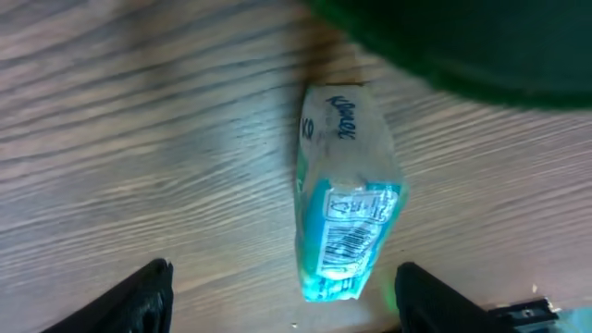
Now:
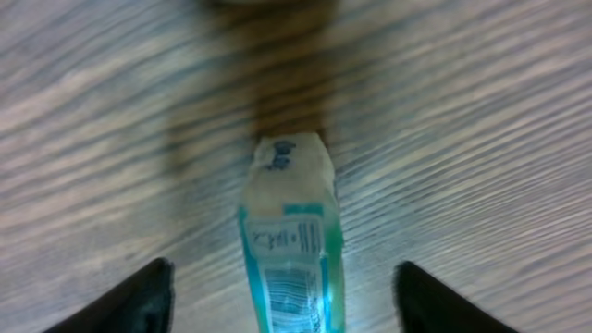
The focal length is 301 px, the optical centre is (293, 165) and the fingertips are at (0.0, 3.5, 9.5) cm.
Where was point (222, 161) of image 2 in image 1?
[263, 103]
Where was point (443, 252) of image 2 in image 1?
[441, 191]
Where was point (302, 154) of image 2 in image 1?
[363, 120]
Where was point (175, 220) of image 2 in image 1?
[208, 155]
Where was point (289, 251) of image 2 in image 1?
[358, 215]
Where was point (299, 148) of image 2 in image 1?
[359, 111]
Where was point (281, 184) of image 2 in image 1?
[356, 157]
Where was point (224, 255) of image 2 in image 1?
[251, 187]
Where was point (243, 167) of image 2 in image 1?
[284, 111]
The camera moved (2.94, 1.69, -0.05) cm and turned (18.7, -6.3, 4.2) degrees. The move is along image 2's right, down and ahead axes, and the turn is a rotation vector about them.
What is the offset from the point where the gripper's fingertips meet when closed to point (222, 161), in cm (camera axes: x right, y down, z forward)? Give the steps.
In image 1: (263, 103)
Lens distortion: small
With the camera's turn undone = (263, 103) rotated by (-18.7, 6.3, -4.2) degrees = (296, 203)
Parallax in x = 296 - 222 = 74 px
Pixels from centre = 296 - 293 = 3 px
Depth = (focal length · move right - pixels from centre · move ahead) / parallax = (301 · 2.94 - 3 · (-0.05)) / 74 = (884.94 - (-0.15)) / 74 = 885.09 / 74 = 12.0 cm
Right of the camera = (x - centre x) · depth / focal length = (222 - 293) · 12.0 / 301 = -2.8 cm
Down from the camera = (y - centre y) · depth / focal length = (161 - 165) · 12.0 / 301 = -0.2 cm
From the fingertips = (right, down, depth) - fingertips = (-2.8, -0.2, 12.0) - (0.0, 3.5, 9.5) = (-2.8, -3.7, 2.5) cm
If I closed now, would that point be between the fingertips? no
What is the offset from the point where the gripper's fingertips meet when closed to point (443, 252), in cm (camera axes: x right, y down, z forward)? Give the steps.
In image 1: (441, 191)
Lens distortion: small
With the camera's turn undone = (441, 191) rotated by (-18.7, 6.3, -4.2) degrees = (506, 288)
Parallax in x = 506 - 443 = 63 px
Pixels from centre = 506 - 293 = 213 px
Depth = (focal length · move right - pixels from centre · move ahead) / parallax = (301 · 2.94 - 213 · (-0.05)) / 63 = (884.94 - (-10.65)) / 63 = 895.59 / 63 = 14.2 cm
Right of the camera = (x - centre x) · depth / focal length = (443 - 293) · 14.2 / 301 = 7.1 cm
Down from the camera = (y - centre y) · depth / focal length = (252 - 165) · 14.2 / 301 = 4.1 cm
From the fingertips = (right, down, depth) - fingertips = (7.1, 4.1, 14.2) - (0.0, 3.5, 9.5) = (7.1, 0.6, 4.7) cm
If I closed now, would that point be between the fingertips? no
